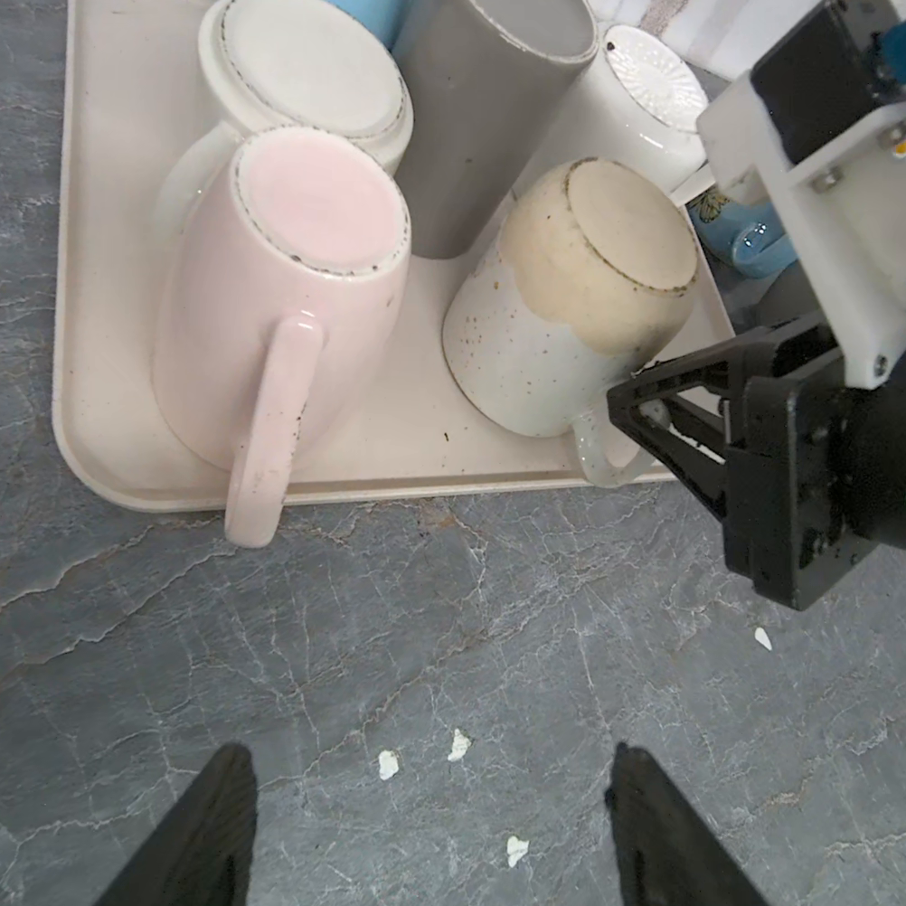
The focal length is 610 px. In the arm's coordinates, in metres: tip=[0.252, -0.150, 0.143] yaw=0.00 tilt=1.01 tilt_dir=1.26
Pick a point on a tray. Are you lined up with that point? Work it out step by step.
Tray: pixel (113, 33)
Spot straight below the gripper: (254, 769)
Error right in the image ≈ -0.106 m
Error up in the image ≈ 0.293 m
Image right, in the arm's axes = (cos(yaw), sin(yaw)) = (cos(0.00), sin(0.00)) = (1.000, 0.000)
Image up, in the arm's axes = (-sin(yaw), cos(yaw)) = (0.000, 1.000)
Move = error right * image right + error up * image up = -0.106 * (1.000, 0.000) + 0.293 * (0.000, 1.000) = (-0.106, 0.293) m
Target = tip + move = (0.252, -0.150) + (-0.106, 0.293) = (0.146, 0.143) m
Distance to move = sqrt((-0.106)^2 + 0.293^2) = 0.312 m
Lined up (within 0.02 m)? 0.312 >= 0.02, so no
